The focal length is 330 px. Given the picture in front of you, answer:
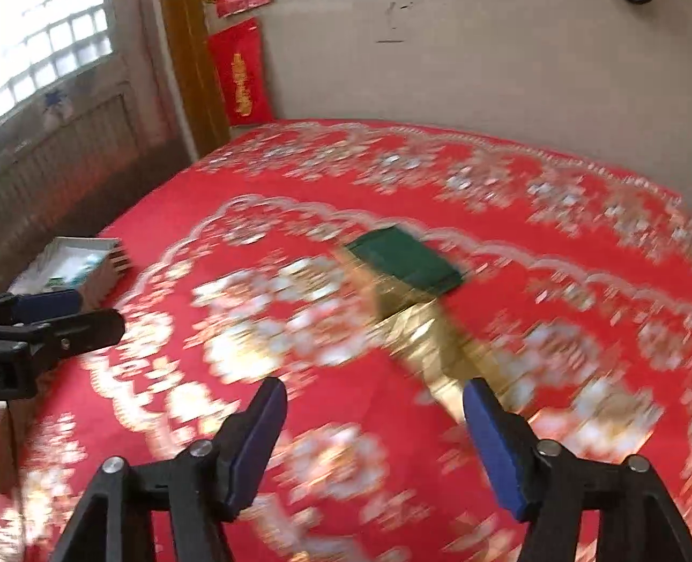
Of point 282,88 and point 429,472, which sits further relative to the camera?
point 282,88

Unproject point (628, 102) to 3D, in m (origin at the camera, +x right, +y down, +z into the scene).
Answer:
(0.422, -0.287, 0.309)

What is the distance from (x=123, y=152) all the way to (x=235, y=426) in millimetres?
766

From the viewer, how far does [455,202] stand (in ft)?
1.085

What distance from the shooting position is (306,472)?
161 mm

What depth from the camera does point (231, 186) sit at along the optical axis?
1.434 feet

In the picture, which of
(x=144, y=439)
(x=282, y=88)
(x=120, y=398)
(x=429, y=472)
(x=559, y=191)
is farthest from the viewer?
(x=282, y=88)

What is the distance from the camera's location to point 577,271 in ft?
0.776

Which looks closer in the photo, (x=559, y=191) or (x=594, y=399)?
(x=594, y=399)

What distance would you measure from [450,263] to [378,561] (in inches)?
8.42

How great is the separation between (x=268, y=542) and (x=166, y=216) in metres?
0.415

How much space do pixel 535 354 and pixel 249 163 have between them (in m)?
0.474

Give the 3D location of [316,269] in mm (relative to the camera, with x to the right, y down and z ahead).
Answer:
(-25, -10, 281)

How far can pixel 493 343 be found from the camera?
8.01 inches

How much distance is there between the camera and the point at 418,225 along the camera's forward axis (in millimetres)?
307

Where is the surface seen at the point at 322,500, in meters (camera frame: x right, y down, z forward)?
(-0.015, 0.116, 0.148)

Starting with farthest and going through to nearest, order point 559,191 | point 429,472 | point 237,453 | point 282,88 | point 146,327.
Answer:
1. point 282,88
2. point 559,191
3. point 146,327
4. point 429,472
5. point 237,453

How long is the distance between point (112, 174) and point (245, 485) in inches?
30.42

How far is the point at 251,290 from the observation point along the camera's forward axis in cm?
27.2

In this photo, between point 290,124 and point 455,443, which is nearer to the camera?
point 455,443

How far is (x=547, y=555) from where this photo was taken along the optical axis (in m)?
0.035

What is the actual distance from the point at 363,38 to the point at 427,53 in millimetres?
120

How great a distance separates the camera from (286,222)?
341 millimetres
